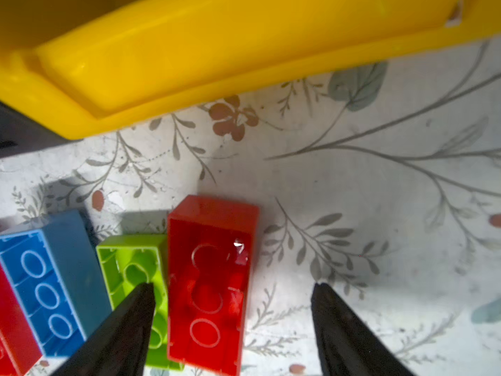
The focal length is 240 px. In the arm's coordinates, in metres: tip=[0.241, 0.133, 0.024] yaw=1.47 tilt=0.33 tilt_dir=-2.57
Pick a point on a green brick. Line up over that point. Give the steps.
Green brick: at (130, 262)
Where the gripper would land: (237, 297)
Offset right in the picture ≈ -0.051 m
Offset up in the picture ≈ 0.004 m
Picture right, in the arm's axes = (cos(yaw), sin(yaw)) = (cos(1.47), sin(1.47)) = (0.101, 0.995)
Picture up, in the arm's axes = (-sin(yaw), cos(yaw)) = (-0.995, 0.101)
Move = offset right · picture right + offset up · picture up = -0.051 · (0.101, 0.995) + 0.004 · (-0.995, 0.101) = (-0.009, -0.050) m
New position = tip + move = (0.241, 0.133) + (-0.009, -0.050) = (0.232, 0.083) m
Distance to move = √((-0.009)² + (-0.050)²) = 0.051 m
Lined up to begin with (within 0.02 m)? 0.051 ≥ 0.02, so no
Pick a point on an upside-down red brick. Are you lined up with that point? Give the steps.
Upside-down red brick: at (207, 276)
Where the gripper would land: (237, 297)
Offset right in the picture ≈ -0.010 m
Offset up in the picture ≈ 0.011 m
Picture right, in the arm's axes = (cos(yaw), sin(yaw)) = (cos(1.47), sin(1.47)) = (0.101, 0.995)
Picture up, in the arm's axes = (-sin(yaw), cos(yaw)) = (-0.995, 0.101)
Move = offset right · picture right + offset up · picture up = -0.010 · (0.101, 0.995) + 0.011 · (-0.995, 0.101) = (-0.012, -0.009) m
New position = tip + move = (0.241, 0.133) + (-0.012, -0.009) = (0.229, 0.124) m
Distance to move = √((-0.012)² + (-0.009)²) = 0.015 m
Lined up (within 0.02 m)? 0.015 < 0.02, so yes
